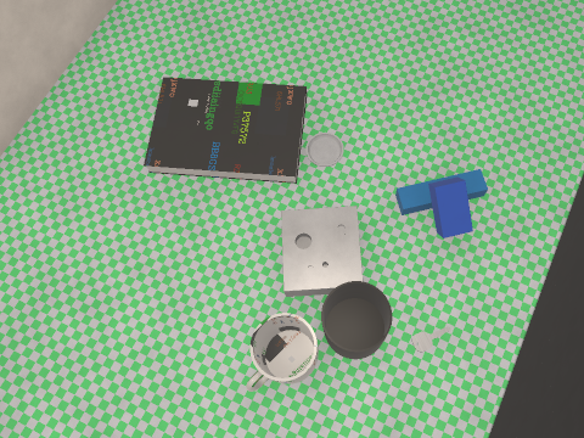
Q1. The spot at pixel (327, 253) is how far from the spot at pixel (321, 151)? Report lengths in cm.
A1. 18.6 centimetres

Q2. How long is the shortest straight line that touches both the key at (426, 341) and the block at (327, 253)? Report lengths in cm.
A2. 9.6 centimetres

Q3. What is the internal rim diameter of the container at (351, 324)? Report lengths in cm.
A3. 8.6 centimetres

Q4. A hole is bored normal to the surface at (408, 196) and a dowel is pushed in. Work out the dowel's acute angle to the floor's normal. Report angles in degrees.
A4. 1 deg

